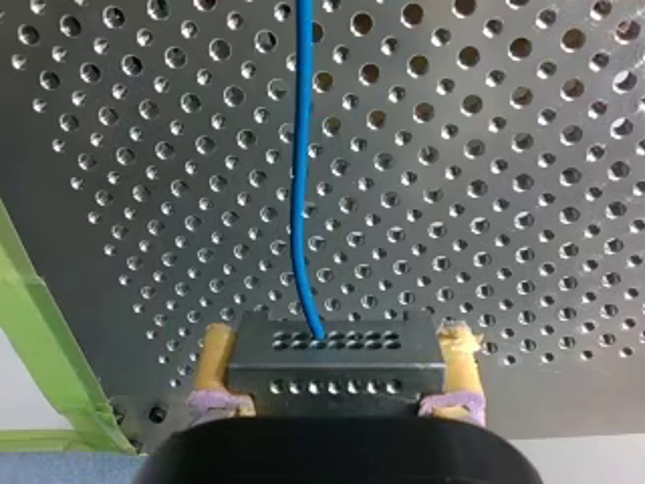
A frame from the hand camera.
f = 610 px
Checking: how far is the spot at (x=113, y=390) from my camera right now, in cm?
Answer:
38.2 cm
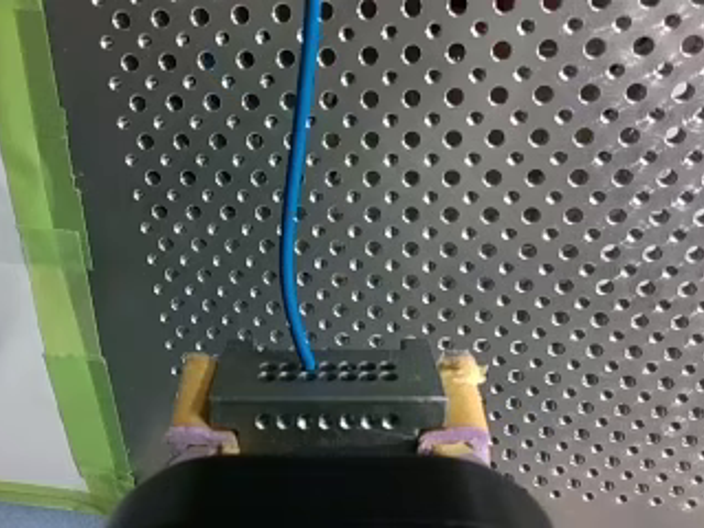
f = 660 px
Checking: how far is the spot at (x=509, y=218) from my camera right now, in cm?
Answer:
34.1 cm
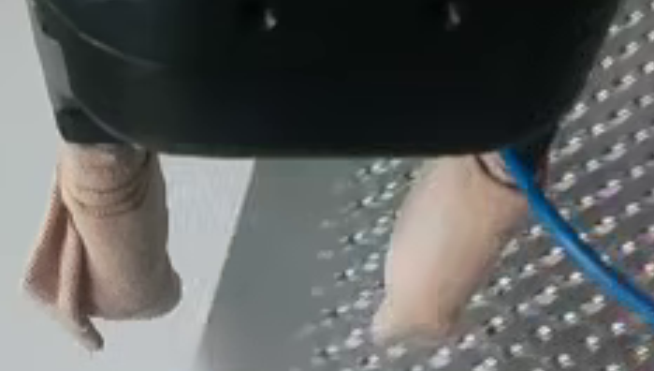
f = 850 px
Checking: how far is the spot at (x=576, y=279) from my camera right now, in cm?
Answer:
40.8 cm
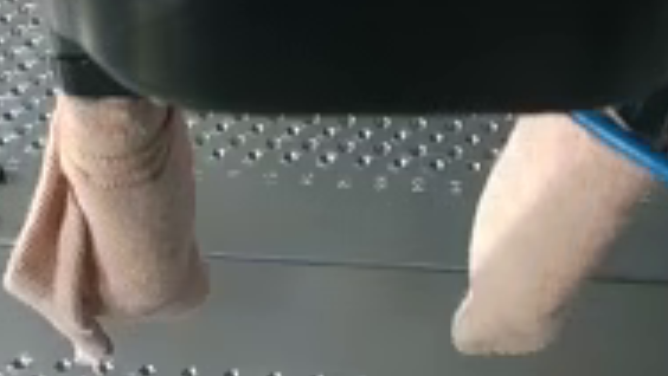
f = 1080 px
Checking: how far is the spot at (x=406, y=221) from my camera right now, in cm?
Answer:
57.0 cm
